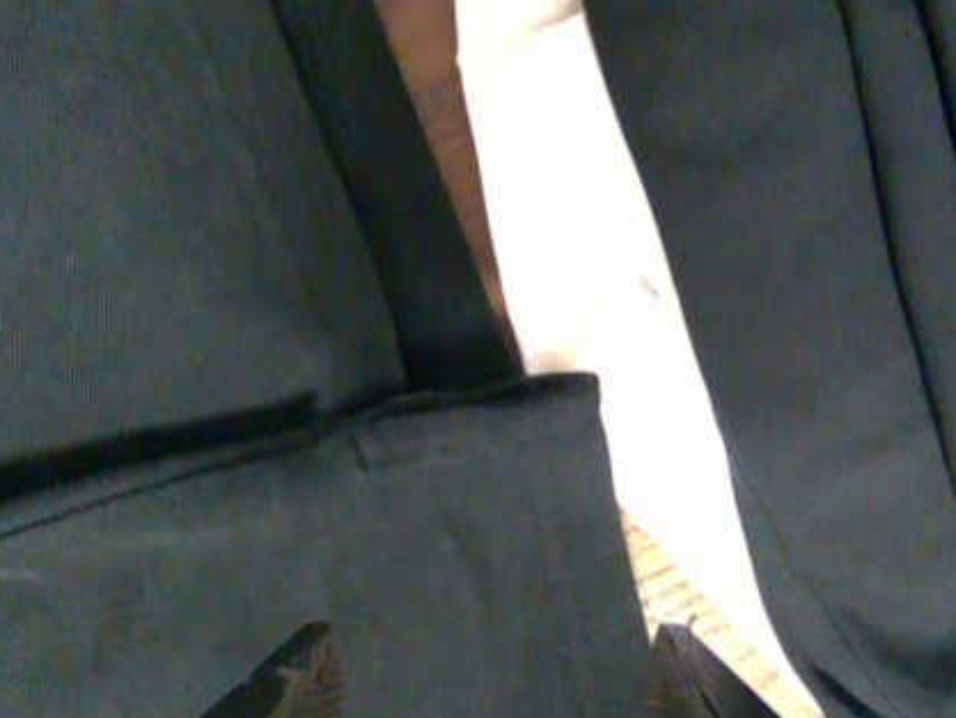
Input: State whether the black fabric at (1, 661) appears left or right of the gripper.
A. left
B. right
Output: A.
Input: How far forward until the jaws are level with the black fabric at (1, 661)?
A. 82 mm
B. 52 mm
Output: B.
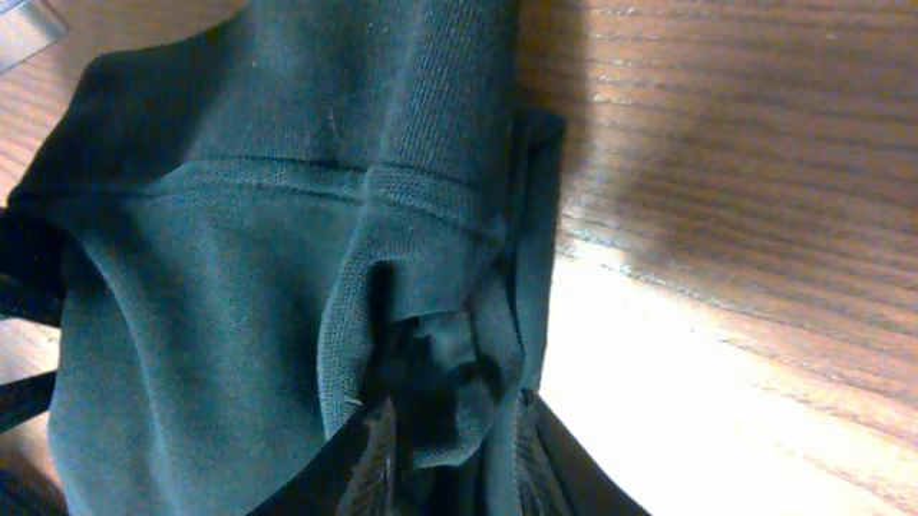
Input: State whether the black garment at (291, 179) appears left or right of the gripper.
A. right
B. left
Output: B.
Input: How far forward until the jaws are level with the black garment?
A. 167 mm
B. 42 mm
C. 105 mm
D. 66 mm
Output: B.
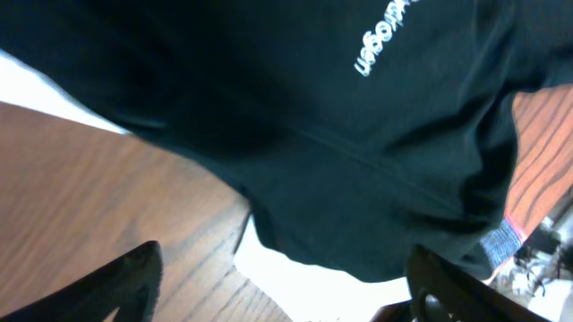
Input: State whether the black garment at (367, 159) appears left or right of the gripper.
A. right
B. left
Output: A.
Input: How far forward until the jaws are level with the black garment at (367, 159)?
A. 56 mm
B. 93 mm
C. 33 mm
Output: B.
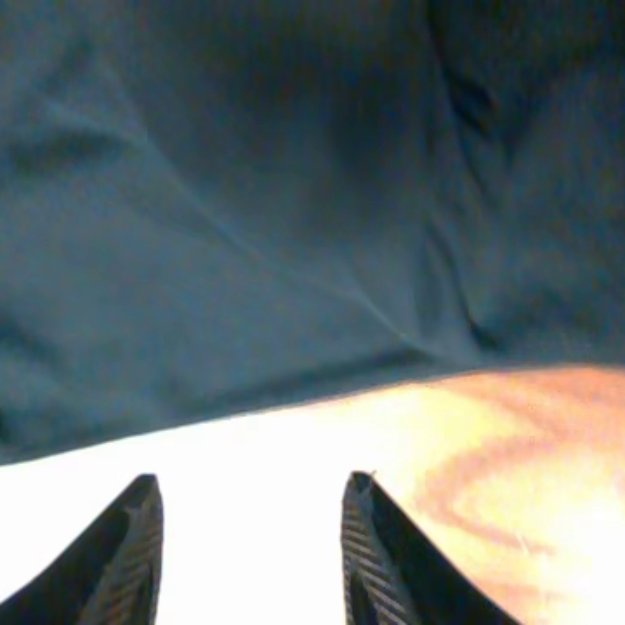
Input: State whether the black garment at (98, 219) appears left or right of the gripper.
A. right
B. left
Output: B.
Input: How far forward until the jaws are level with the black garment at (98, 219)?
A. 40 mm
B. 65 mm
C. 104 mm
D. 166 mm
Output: C.
